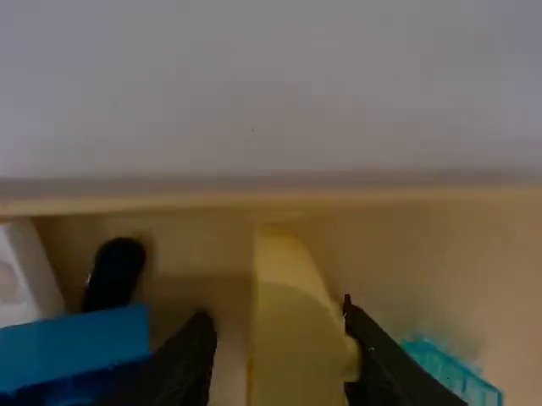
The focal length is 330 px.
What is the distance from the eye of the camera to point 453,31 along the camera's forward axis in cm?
8.6

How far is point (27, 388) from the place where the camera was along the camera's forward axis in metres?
0.07

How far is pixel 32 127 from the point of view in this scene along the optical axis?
84 mm

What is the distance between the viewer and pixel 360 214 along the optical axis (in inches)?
3.66

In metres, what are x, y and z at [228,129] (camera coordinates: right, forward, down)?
(-0.013, 0.088, -0.020)

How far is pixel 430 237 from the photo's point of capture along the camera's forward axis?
97mm

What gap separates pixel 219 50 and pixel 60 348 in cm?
7.9

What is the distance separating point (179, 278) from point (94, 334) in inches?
0.95

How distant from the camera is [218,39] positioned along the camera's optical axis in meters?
0.08

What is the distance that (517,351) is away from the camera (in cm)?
11.1

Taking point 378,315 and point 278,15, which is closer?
point 278,15

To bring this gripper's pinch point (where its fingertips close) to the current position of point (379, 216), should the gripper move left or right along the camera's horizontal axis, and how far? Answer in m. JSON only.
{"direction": "right", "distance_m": 0.028}

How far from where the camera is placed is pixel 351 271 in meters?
0.10

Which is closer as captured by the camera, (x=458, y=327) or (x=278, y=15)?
(x=278, y=15)

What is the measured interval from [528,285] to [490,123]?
0.05 m

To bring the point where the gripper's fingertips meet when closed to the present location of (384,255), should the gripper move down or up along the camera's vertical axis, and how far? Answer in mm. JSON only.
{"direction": "up", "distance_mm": 20}

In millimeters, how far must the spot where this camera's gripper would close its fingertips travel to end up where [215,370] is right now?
25

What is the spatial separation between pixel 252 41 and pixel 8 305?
8.7 centimetres

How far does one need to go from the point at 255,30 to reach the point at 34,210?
0.229 ft

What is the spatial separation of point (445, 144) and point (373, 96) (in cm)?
2.5

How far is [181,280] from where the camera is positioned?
0.09m

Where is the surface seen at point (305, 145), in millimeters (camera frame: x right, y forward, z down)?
(7, 90, -17)

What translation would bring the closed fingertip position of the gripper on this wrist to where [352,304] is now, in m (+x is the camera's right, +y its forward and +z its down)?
(0.022, 0.006, -0.005)

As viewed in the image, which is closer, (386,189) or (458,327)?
(386,189)

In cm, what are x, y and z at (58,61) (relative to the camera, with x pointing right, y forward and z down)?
(-5.4, 8.1, -3.6)
